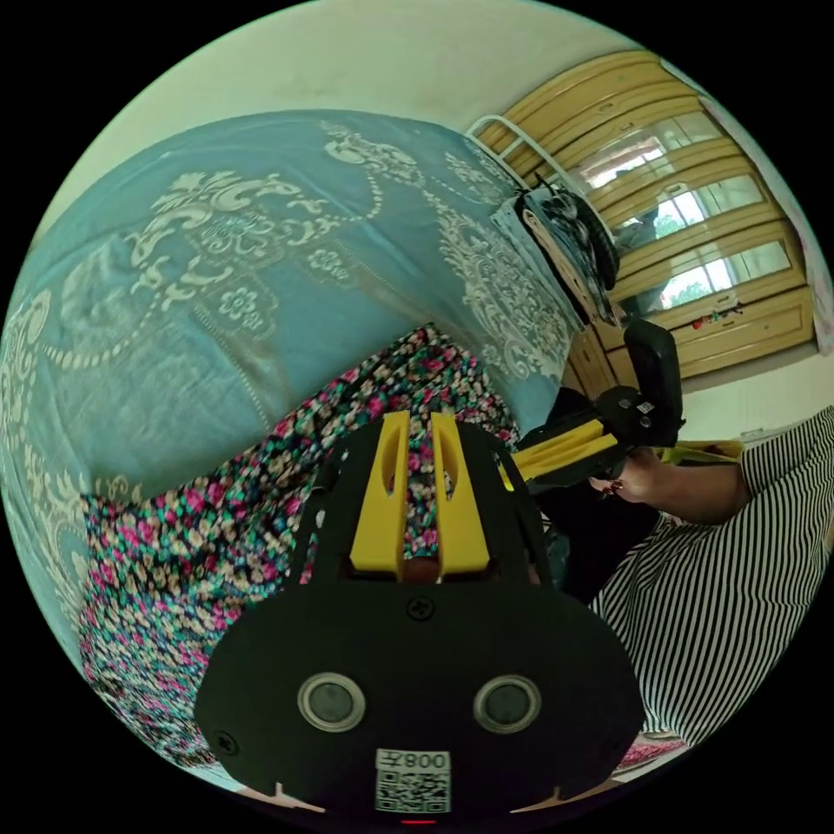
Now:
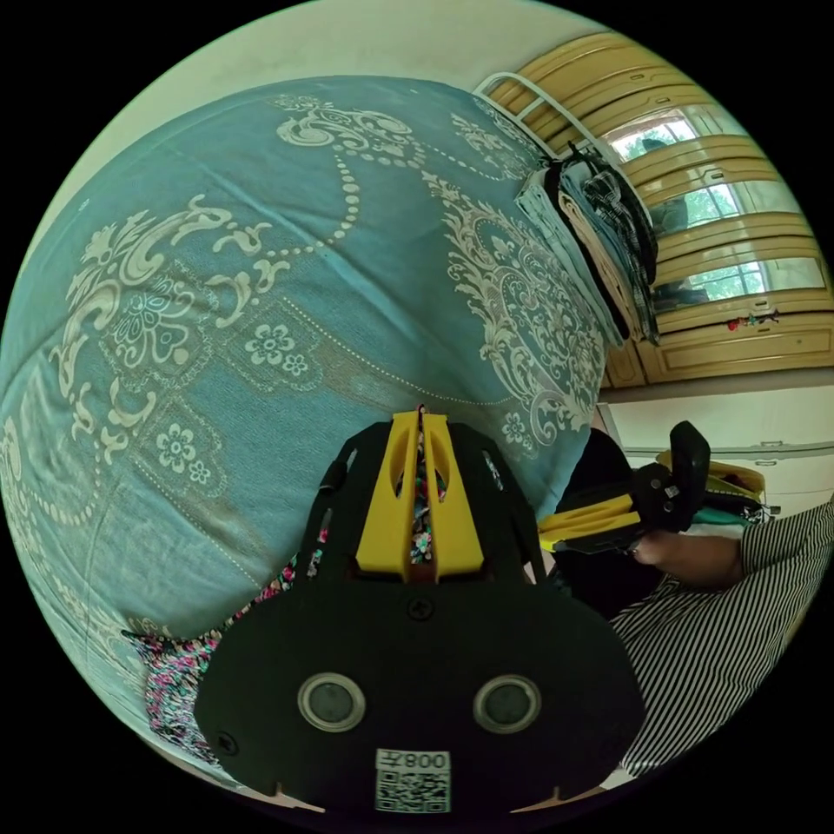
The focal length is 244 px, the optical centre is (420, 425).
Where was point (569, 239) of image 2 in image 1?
[532, 245]
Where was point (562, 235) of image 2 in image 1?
[527, 242]
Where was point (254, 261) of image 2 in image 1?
[316, 217]
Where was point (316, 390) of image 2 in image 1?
[352, 289]
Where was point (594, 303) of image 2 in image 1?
[556, 295]
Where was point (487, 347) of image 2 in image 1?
[468, 297]
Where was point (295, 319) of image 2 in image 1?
[342, 251]
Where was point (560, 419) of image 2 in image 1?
[531, 363]
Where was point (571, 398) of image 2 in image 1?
[538, 352]
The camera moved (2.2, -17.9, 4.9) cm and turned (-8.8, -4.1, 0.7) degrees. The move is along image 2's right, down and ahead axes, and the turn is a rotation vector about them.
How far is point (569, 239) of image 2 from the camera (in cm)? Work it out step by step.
Match in image 1: (532, 245)
Lens distortion: too large to triangulate
Estimated depth ≈ 36.9 cm
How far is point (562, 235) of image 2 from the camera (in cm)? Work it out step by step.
Match in image 1: (527, 242)
Lens distortion: too large to triangulate
Estimated depth ≈ 37.0 cm
